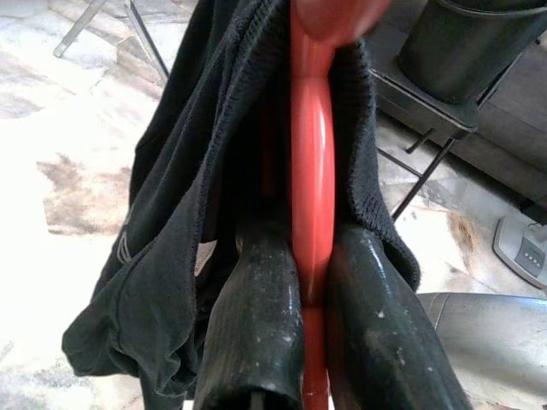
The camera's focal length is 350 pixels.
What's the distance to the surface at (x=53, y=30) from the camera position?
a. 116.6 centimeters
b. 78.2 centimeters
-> a. 116.6 centimeters
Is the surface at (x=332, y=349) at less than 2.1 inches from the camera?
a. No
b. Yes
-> a. No
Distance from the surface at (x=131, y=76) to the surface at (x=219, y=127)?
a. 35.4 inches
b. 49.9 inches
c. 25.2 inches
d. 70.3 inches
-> b. 49.9 inches
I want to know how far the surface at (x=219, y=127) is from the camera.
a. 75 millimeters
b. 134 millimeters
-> a. 75 millimeters
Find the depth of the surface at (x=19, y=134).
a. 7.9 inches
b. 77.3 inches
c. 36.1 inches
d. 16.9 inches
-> c. 36.1 inches
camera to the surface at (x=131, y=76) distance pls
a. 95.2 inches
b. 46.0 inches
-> b. 46.0 inches
